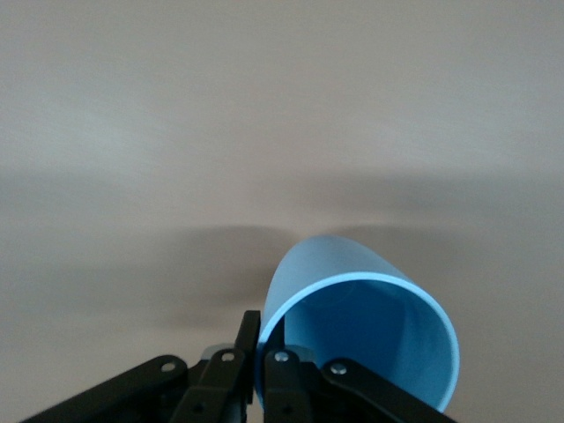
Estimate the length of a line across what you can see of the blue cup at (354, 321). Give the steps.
Physical size ≈ 7.5 cm
Edge pixels: (262, 316), (452, 327)
Size in pixels = √((452 - 262)² + (327 - 316)²) = 190 px
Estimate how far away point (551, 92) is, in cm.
26.4
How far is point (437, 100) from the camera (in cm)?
25.9
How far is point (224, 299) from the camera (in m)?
0.274
